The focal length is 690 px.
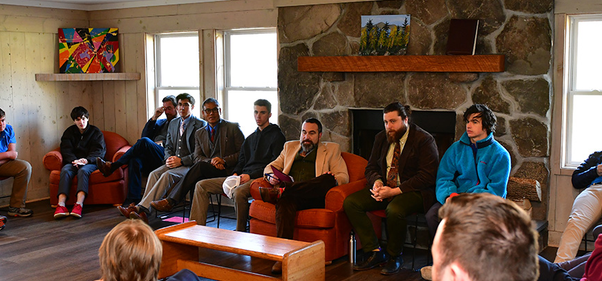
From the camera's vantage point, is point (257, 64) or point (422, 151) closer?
point (422, 151)

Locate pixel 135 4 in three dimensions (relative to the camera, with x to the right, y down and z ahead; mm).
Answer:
(-1960, -1602, 8201)

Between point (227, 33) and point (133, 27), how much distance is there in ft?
4.58

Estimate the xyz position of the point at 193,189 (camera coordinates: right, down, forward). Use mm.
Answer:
(-1027, 465, 6556)

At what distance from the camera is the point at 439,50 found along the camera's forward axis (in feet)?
19.7

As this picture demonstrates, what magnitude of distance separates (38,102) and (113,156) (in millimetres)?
1145

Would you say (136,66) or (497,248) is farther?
(136,66)

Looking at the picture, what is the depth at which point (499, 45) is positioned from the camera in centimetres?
571

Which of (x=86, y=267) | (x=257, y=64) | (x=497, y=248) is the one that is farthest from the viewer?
(x=257, y=64)

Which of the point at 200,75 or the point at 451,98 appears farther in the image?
the point at 200,75

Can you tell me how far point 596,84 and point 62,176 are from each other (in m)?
5.21

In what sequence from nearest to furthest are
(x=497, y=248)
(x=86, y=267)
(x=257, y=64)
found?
(x=497, y=248) → (x=86, y=267) → (x=257, y=64)

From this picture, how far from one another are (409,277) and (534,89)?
6.24 ft

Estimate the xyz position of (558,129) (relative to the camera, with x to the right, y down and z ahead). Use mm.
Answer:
(2119, -93, 5684)

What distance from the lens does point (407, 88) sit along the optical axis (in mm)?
6181

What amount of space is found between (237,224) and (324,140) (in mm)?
1346

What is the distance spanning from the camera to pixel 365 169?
5.53 metres

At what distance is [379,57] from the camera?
6178mm

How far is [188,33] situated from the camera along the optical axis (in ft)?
26.1

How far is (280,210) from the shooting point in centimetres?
531

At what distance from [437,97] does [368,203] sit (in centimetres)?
132

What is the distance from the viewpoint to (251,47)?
7.52 m

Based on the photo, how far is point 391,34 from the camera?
6189mm
